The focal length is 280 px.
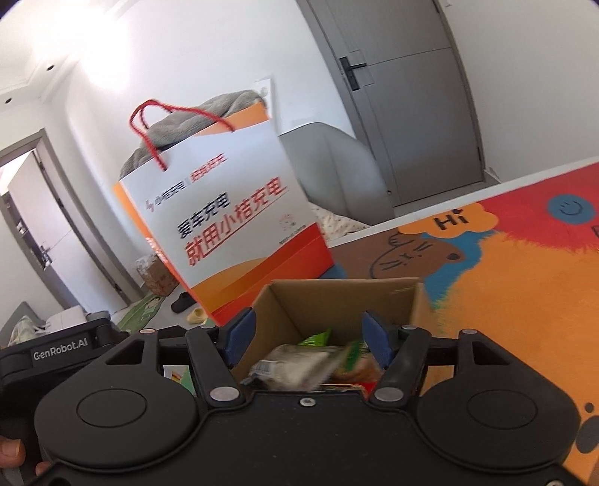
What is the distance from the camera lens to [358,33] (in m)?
1.324

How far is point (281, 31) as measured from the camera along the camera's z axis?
134.8 centimetres

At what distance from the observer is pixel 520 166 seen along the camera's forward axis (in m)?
1.183

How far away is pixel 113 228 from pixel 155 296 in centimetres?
77.3

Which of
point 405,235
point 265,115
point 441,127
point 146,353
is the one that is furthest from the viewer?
point 441,127

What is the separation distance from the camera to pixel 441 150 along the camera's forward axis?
5.499 ft

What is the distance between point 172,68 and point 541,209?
209.5 centimetres

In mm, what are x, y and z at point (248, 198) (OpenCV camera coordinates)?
(-73, -59, 337)

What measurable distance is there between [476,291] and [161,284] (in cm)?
249.0

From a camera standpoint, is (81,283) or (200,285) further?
(81,283)

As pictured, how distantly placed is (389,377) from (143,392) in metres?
0.061

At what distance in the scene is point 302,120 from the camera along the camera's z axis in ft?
5.453

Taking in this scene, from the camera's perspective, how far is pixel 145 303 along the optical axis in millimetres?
2348

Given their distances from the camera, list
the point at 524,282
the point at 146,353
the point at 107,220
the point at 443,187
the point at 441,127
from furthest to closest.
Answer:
1. the point at 107,220
2. the point at 443,187
3. the point at 441,127
4. the point at 524,282
5. the point at 146,353

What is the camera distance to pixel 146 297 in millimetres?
2458

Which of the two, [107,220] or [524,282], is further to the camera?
[107,220]

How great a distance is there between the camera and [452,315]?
0.270m

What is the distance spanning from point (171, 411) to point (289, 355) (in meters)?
0.192

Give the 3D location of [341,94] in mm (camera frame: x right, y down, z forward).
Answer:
(214, -951, 1554)

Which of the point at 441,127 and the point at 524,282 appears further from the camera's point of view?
the point at 441,127

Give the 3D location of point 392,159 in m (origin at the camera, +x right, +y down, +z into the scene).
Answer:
(0.568, -0.587, 1.752)

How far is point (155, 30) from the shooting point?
4.261 feet

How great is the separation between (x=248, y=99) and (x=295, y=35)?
1525mm
